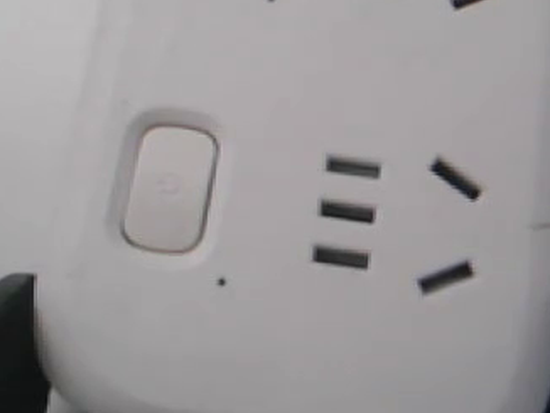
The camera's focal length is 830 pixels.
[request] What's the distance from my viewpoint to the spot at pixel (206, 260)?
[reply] approx. 11.1 centimetres
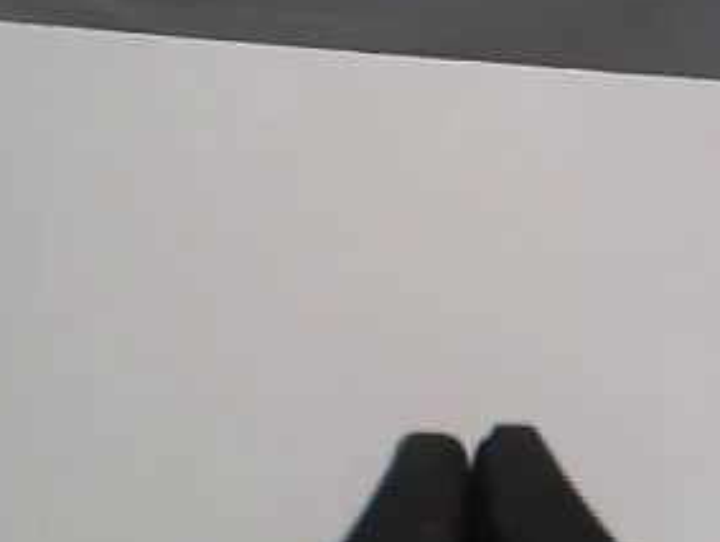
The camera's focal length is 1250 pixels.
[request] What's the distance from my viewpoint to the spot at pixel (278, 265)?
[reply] approx. 55.0 centimetres
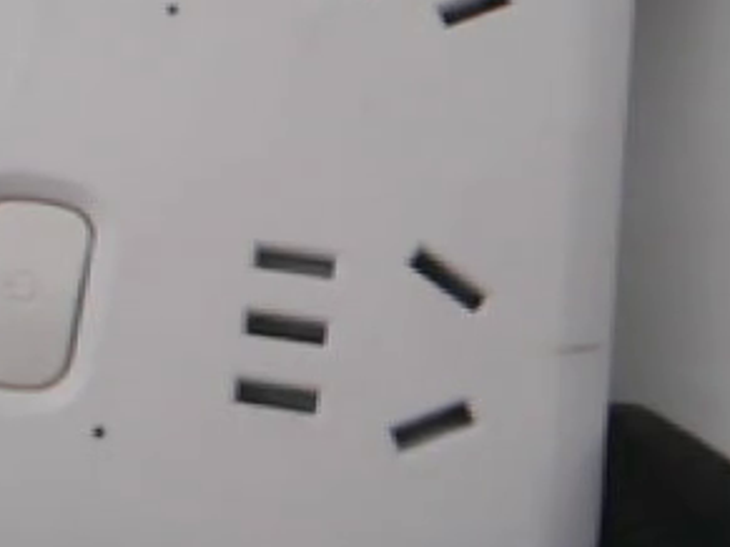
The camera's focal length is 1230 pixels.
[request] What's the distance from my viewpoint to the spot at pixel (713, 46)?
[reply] approx. 15.9 centimetres
